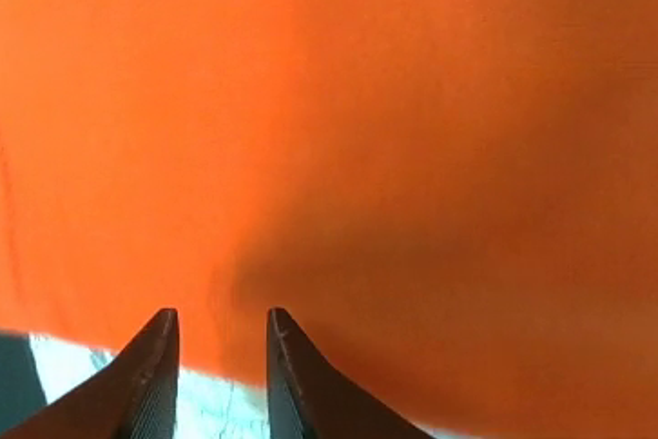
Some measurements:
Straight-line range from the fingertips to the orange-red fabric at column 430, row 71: 6.5 cm.
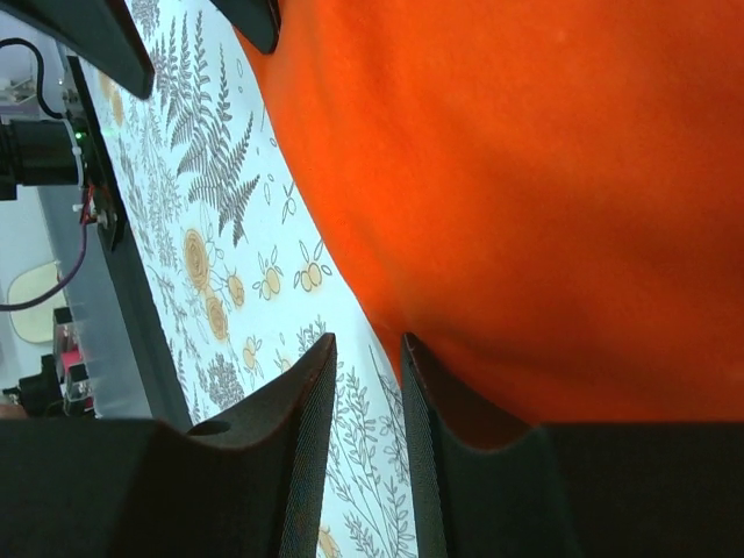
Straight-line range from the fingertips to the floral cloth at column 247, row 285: 11.4 cm.
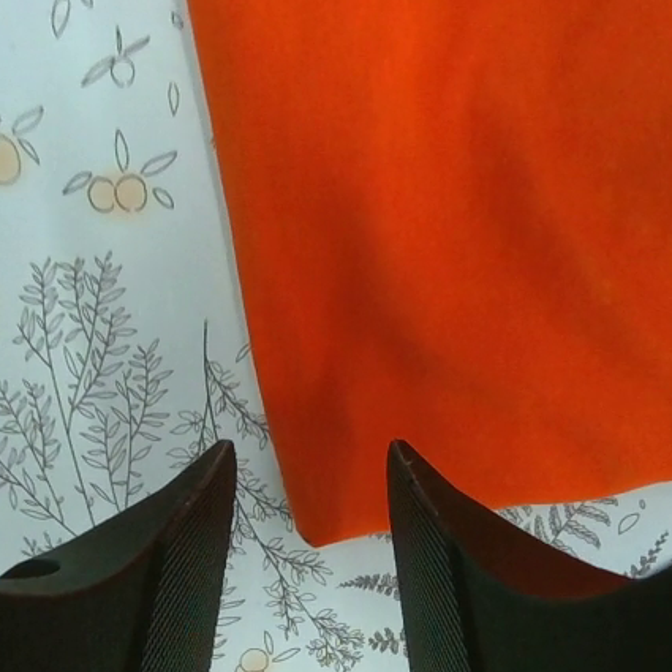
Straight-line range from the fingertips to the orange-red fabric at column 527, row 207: 8.4 cm.
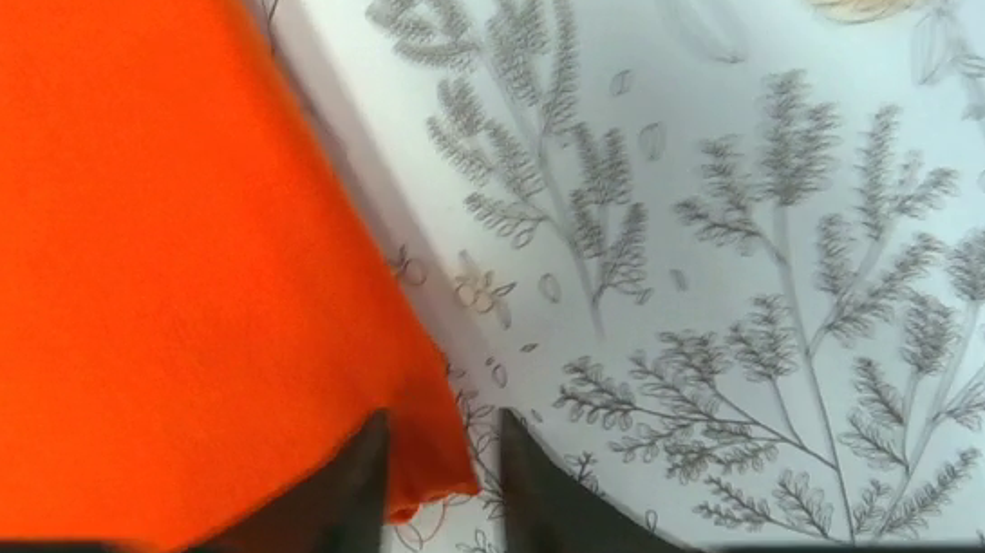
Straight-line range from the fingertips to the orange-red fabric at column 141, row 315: 7.8 cm.
